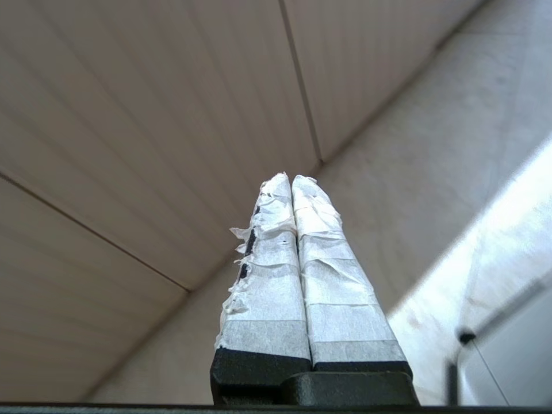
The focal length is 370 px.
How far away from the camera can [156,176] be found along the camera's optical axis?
1.810ft

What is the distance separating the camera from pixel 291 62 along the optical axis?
0.621m

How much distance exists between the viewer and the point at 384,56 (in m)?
0.816

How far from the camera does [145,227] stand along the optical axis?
23.61 inches

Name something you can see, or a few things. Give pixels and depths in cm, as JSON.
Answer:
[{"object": "cabinet", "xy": [92, 115], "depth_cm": 42.4}]

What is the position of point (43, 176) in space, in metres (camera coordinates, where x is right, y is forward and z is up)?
(-0.271, 0.421, 0.036)

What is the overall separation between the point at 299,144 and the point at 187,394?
0.578 metres

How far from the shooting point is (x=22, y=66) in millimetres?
345

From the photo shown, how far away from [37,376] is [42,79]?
525 millimetres

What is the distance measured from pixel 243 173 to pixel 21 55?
1.367 feet

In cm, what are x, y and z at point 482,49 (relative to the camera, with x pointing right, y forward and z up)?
(54.9, 102.0, 42.1)

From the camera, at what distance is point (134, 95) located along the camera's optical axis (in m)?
0.449

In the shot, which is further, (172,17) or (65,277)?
(65,277)

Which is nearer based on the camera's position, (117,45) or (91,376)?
(117,45)

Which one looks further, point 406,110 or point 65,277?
point 406,110

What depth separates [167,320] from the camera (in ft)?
2.815

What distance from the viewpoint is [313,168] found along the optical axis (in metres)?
0.899

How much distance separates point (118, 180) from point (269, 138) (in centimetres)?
30.1
